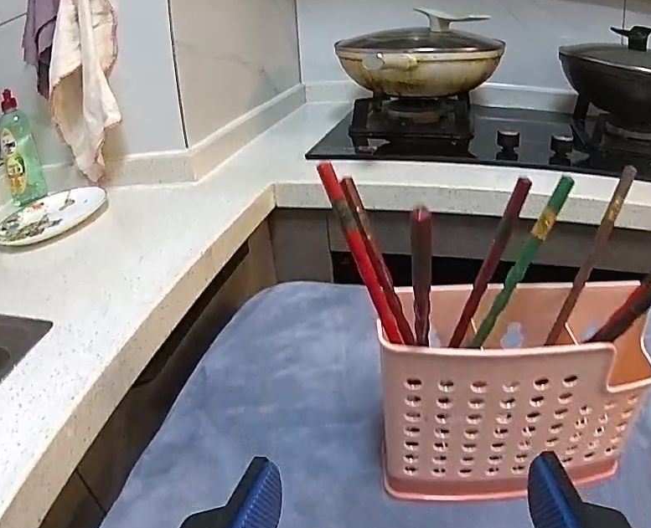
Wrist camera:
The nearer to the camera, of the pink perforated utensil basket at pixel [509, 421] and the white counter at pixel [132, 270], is the pink perforated utensil basket.
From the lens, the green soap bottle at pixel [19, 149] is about 32.4 inches away.
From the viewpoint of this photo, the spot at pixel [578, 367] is 10.6 inches away.
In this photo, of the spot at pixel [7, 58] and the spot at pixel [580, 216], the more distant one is the spot at pixel [7, 58].
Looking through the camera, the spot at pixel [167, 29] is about 27.8 inches away.
